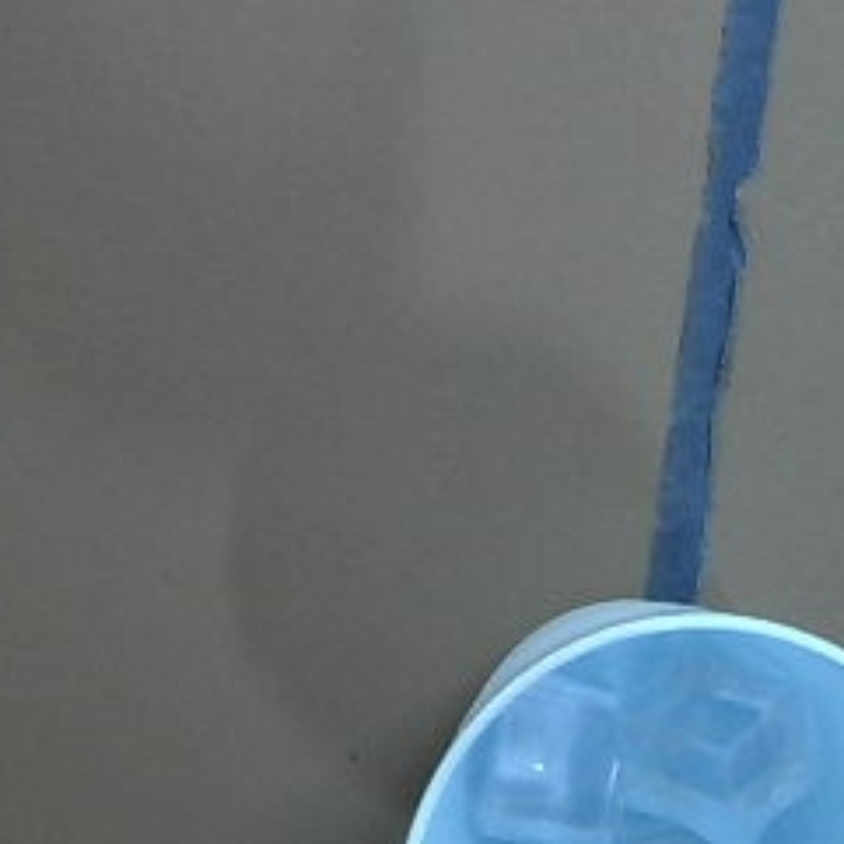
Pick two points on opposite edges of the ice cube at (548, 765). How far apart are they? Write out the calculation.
Actual size ≈ 2.3 cm
Endpoints: (482, 762), (618, 769)
Apparent size = √((618 - 482)² + (769 - 762)²) = 136 px
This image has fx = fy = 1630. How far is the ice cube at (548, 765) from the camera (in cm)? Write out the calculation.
Distance = focal length × actual size / apparent size = 1630 × 2.3 / 136 = 27.6 cm
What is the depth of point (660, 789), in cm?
27.8
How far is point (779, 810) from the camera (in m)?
0.273
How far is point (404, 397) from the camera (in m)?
0.292
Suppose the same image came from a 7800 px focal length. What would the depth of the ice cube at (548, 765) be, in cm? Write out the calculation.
Distance = focal length × actual size / apparent size = 7800 × 2.3 / 136 = 131.9 cm
